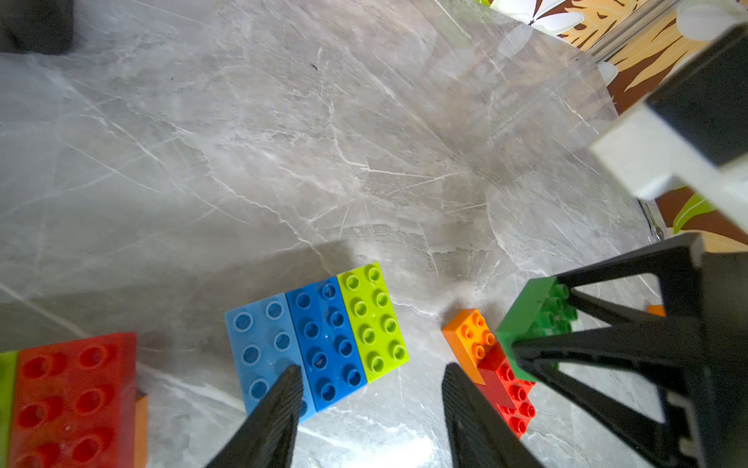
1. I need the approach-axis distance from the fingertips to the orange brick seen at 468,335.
Approx. 3.8 inches.
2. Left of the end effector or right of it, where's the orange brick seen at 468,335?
Right.
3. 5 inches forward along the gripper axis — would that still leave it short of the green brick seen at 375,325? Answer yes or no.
No.
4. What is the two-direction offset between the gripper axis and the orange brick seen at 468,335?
Right 3.2 inches, down 3.4 inches.
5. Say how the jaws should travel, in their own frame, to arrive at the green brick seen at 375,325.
Right 0.1 inches, down 1.5 inches, forward 2.4 inches.
